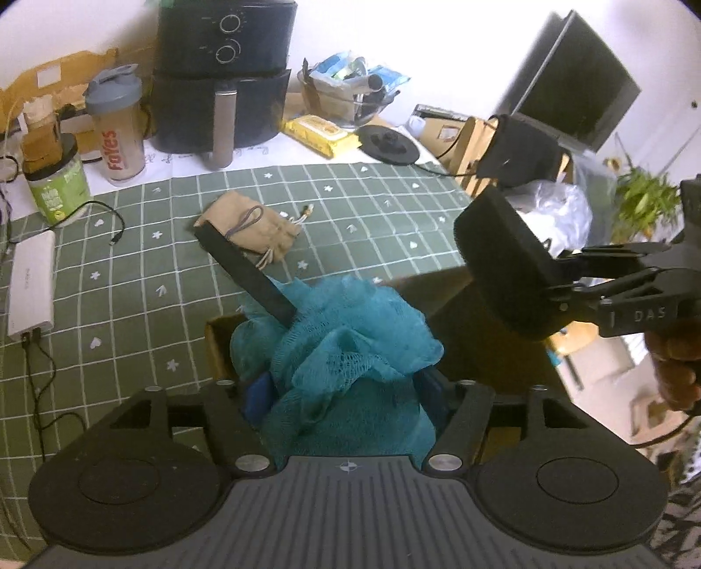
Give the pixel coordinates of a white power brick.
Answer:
(31, 288)

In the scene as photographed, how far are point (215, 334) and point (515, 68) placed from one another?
138.2cm

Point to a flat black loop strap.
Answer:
(246, 272)

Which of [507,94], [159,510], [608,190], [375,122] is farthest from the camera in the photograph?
[507,94]

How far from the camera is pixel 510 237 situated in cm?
19.0

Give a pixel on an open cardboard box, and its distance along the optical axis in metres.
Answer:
[218, 345], 0.195 metres

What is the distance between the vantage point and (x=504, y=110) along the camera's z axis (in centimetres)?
111.3

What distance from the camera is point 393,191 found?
0.598 m

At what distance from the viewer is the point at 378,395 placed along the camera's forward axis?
0.121 m

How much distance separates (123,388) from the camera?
0.948 ft

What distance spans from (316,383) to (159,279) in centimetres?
34.9

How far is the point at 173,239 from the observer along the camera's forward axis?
0.409 meters

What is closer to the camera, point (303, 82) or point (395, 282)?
point (395, 282)

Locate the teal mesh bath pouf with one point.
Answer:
(345, 345)

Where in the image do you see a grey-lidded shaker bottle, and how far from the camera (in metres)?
(116, 127), 0.339 metres

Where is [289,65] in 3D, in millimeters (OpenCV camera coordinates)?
(-162, -631, 741)

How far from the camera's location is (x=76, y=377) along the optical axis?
0.890 feet

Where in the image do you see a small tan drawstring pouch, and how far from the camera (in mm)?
(249,228), 421 mm

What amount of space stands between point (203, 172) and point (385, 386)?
51.6 centimetres

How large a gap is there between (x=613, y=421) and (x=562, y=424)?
1.913 meters

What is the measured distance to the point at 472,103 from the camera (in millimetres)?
1067

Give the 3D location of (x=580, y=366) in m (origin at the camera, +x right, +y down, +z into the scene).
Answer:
(1.309, 0.418, 1.457)

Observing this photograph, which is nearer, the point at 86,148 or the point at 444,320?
the point at 444,320
